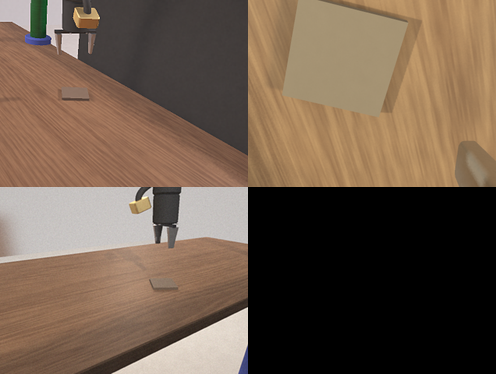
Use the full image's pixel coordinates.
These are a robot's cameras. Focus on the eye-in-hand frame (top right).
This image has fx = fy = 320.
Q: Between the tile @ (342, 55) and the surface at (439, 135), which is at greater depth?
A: Farther: the surface at (439, 135)
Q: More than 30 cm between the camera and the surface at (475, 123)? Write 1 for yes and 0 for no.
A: 0
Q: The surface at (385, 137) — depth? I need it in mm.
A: About 210 mm.
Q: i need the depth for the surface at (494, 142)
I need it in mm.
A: 214 mm, roughly.
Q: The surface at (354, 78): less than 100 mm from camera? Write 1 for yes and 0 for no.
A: 0
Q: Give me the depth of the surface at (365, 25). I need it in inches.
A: That's 6.7 in.
